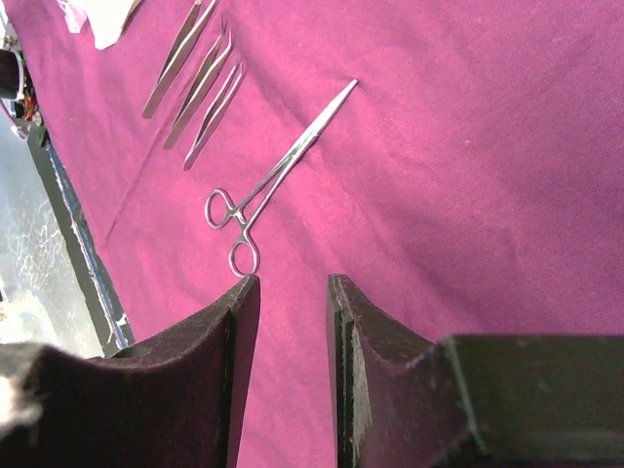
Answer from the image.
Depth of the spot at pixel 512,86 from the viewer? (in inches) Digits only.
6.4
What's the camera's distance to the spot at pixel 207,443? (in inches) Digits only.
2.8
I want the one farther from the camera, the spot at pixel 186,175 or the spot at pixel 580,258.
spot at pixel 186,175
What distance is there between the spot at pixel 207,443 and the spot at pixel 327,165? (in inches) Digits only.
7.0
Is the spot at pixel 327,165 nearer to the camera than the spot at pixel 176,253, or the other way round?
spot at pixel 327,165
